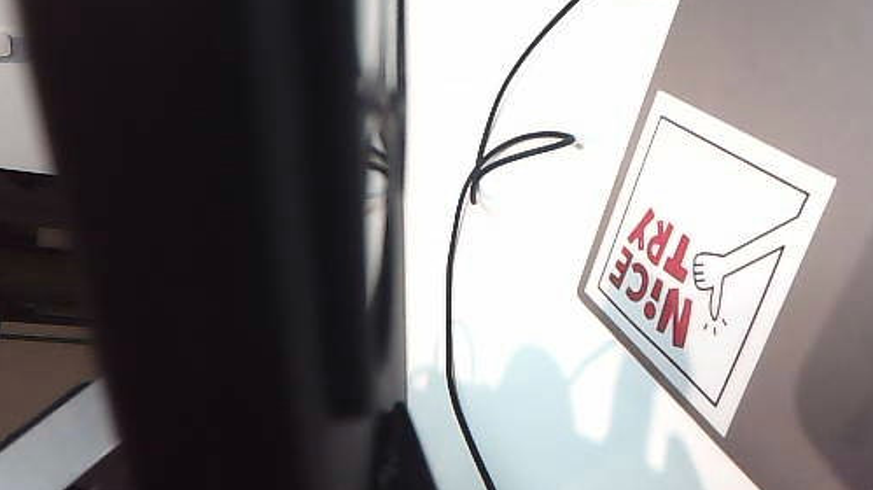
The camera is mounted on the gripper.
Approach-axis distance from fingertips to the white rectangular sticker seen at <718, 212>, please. The white rectangular sticker seen at <718, 212>: 16.0 centimeters.
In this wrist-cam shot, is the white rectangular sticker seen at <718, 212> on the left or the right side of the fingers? It's right for the white rectangular sticker seen at <718, 212>.
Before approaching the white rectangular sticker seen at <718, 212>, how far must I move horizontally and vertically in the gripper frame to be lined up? To line the gripper up with the white rectangular sticker seen at <718, 212> in its own frame, it should move 10.6 centimeters right and 8.6 centimeters down.
